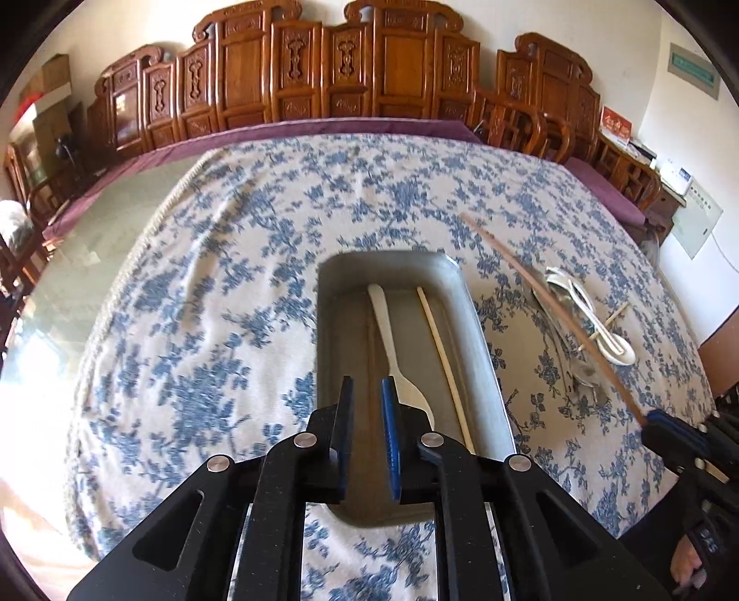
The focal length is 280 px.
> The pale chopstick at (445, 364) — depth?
About 23.8 cm.
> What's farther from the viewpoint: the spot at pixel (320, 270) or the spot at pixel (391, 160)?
The spot at pixel (391, 160).
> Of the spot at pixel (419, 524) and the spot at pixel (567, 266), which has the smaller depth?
The spot at pixel (419, 524).
